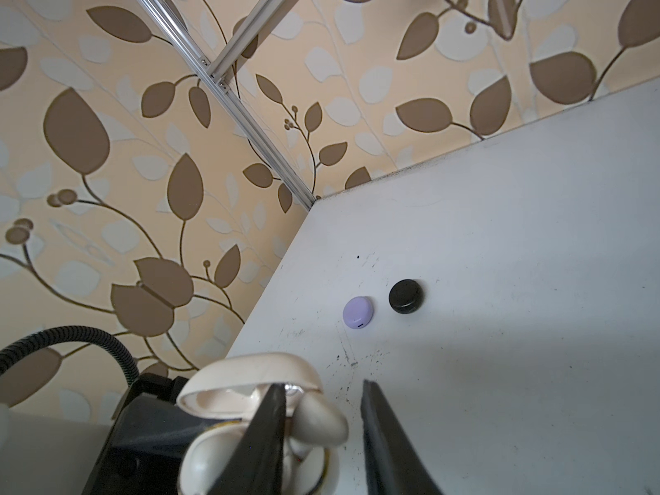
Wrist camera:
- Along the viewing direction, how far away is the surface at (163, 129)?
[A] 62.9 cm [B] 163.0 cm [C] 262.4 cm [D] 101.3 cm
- [A]
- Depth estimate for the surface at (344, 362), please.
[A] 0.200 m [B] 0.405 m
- [B]
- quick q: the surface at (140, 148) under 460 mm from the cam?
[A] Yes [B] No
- [B]
